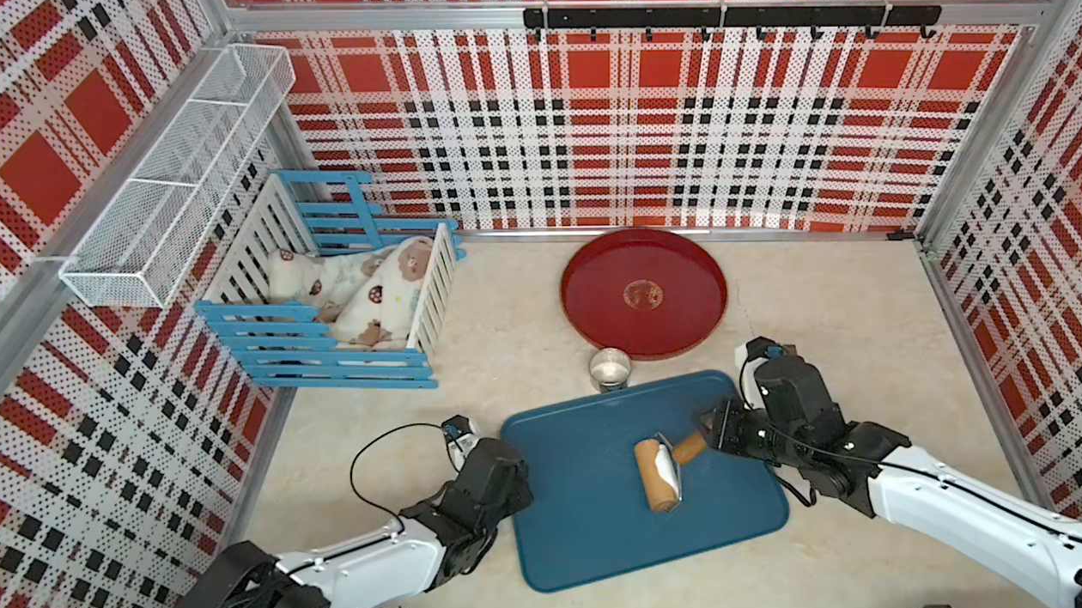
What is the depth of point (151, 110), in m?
0.786
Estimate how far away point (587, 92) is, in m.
1.055
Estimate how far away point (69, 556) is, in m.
0.662
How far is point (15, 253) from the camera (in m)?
0.607
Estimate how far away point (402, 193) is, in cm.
122.3
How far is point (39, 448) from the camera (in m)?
0.629
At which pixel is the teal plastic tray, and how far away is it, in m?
(592, 518), 0.872 m
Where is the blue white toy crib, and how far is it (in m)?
(324, 213), 1.190 m
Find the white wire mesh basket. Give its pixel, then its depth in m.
(139, 246), 0.704 m
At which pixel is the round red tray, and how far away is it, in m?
(645, 294), 1.142 m
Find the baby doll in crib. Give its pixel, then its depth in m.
(367, 299), 1.055 m
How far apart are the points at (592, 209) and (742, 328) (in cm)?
39.4
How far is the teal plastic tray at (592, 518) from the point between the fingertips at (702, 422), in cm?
20.4
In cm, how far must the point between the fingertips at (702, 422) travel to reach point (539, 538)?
27.3
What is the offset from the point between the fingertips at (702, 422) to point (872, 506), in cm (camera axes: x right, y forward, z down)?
11.9, -26.4, 2.4
